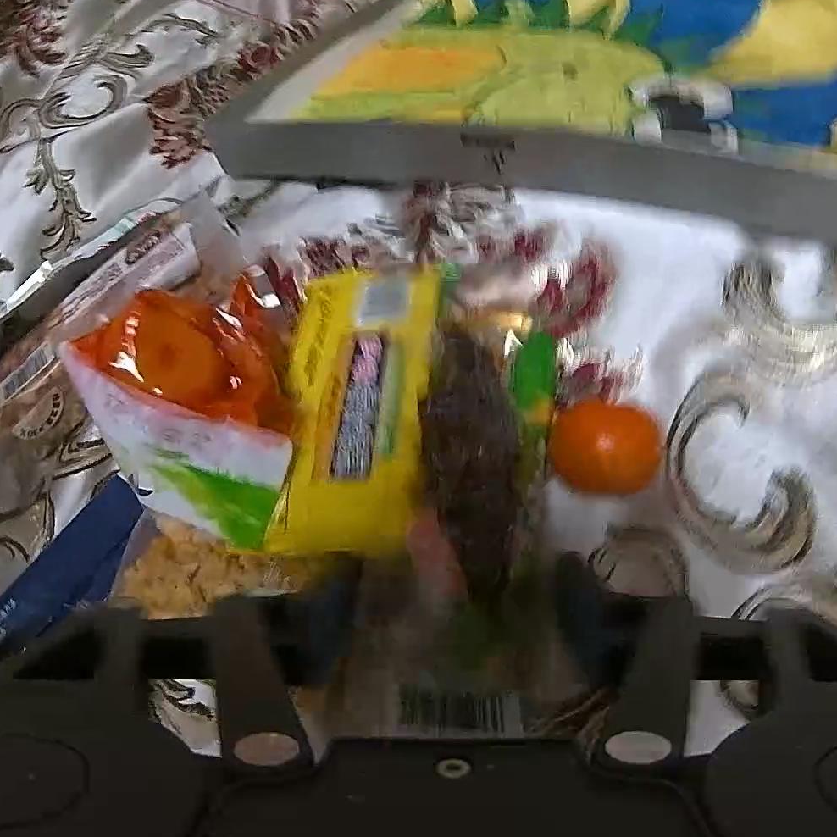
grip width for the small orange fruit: 1.3 inches
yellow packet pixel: (354, 413)
